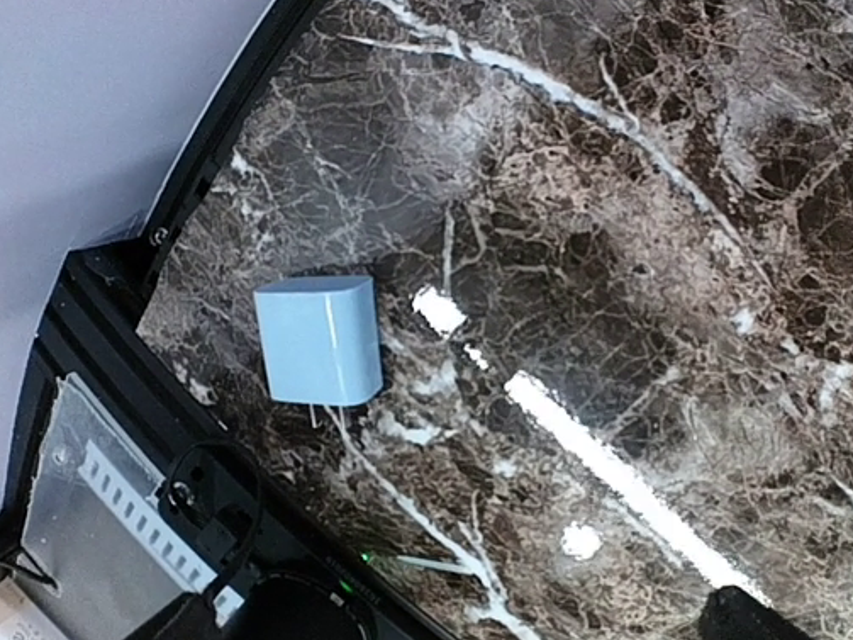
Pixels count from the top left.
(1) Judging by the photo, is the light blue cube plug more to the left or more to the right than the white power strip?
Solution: right
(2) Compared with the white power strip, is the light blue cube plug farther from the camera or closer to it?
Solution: closer
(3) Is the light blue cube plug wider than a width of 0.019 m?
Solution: yes
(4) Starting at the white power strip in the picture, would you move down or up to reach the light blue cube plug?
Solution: up
